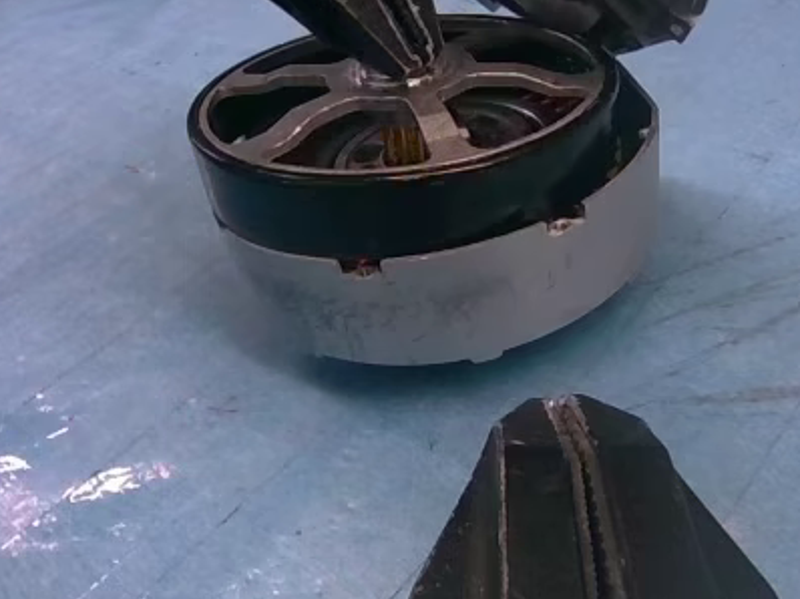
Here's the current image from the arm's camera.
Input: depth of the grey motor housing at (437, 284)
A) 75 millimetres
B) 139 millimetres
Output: B
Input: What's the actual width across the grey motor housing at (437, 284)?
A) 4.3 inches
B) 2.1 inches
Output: B
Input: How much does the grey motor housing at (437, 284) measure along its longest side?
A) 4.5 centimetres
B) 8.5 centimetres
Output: B
